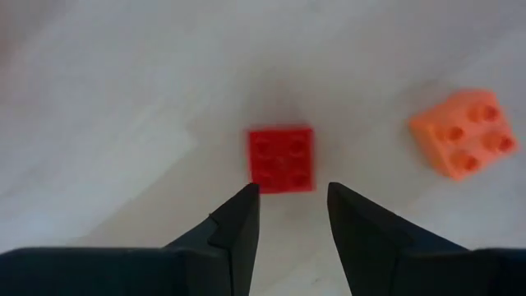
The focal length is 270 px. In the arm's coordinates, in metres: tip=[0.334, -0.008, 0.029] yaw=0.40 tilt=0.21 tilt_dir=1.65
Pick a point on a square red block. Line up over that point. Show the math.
Square red block: pixel (280, 159)
Spot straight below the gripper: (284, 186)
Gap right in the picture ≈ -0.002 m
Gap up in the picture ≈ 0.014 m
Picture right, in the arm's axes = (cos(yaw), sin(yaw)) = (cos(0.40), sin(0.40)) = (0.921, 0.389)
Picture up, in the arm's axes = (-sin(yaw), cos(yaw)) = (-0.389, 0.921)
Move = gap right · picture right + gap up · picture up = -0.002 · (0.921, 0.389) + 0.014 · (-0.389, 0.921) = (-0.007, 0.012) m
Goal = tip + move = (0.334, -0.008) + (-0.007, 0.012) = (0.327, 0.004) m
Distance to move = √((-0.007)² + 0.012²) = 0.014 m
Lined up to begin with (within 0.02 m)? 0.014 < 0.02, so yes
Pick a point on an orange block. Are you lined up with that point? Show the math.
Orange block: pixel (463, 141)
Spot straight below the gripper: (284, 186)
Gap right in the picture ≈ 0.082 m
Gap up in the picture ≈ 0.022 m
Picture right, in the arm's axes = (cos(yaw), sin(yaw)) = (cos(0.40), sin(0.40)) = (0.921, 0.389)
Picture up, in the arm's axes = (-sin(yaw), cos(yaw)) = (-0.389, 0.921)
Move = gap right · picture right + gap up · picture up = 0.082 · (0.921, 0.389) + 0.022 · (-0.389, 0.921) = (0.067, 0.052) m
Goal = tip + move = (0.334, -0.008) + (0.067, 0.052) = (0.401, 0.044) m
Distance to move = √(0.067² + 0.052²) = 0.085 m
Lined up (within 0.02 m)? 0.085 ≥ 0.02, so no
